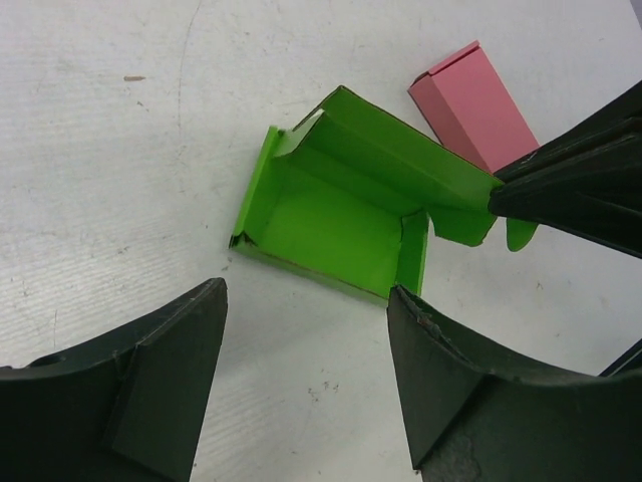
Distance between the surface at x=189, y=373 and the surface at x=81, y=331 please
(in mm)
roughly 132 millimetres
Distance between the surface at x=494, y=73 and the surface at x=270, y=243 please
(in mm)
roughly 270 millimetres
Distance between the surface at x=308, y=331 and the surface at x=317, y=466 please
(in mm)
roughly 83 millimetres
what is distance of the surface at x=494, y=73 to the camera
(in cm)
roughly 35.8 centimetres
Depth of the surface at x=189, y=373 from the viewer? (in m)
roughly 0.110 metres
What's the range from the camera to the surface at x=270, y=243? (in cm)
roughly 25.0 centimetres
